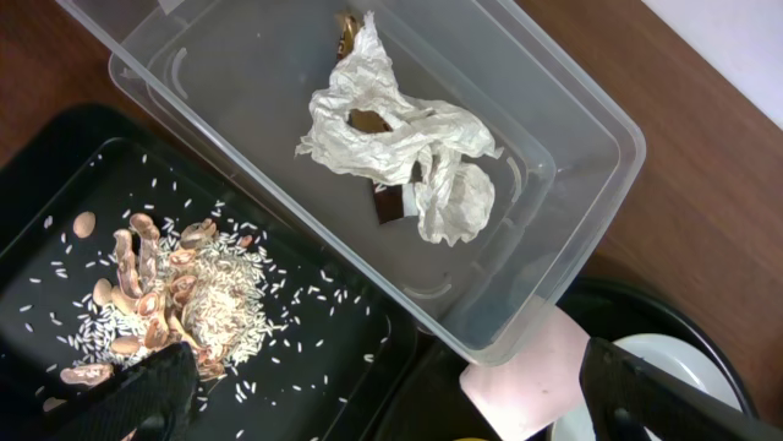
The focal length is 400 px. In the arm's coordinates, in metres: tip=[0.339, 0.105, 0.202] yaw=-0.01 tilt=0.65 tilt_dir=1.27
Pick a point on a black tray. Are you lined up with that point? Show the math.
Black tray: pixel (77, 173)
Where the gripper would land if it went straight down: (331, 310)
Offset right in the picture ≈ -0.178 m
Offset up in the picture ≈ 0.093 m
Picture right, in the arm's axes = (cos(yaw), sin(yaw)) = (cos(-0.01), sin(-0.01)) = (1.000, -0.010)
Picture up, in the arm's axes = (-sin(yaw), cos(yaw)) = (0.010, 1.000)
Move = offset right × picture right + offset up × picture up = -0.178 × (1.000, -0.010) + 0.093 × (0.010, 1.000) = (-0.177, 0.095) m
New position = tip + move = (0.339, 0.105) + (-0.177, 0.095) = (0.162, 0.200) m
Distance to move = √((-0.177)² + 0.095²) = 0.201 m
Lined up (within 0.02 m)? 0.201 ≥ 0.02, so no
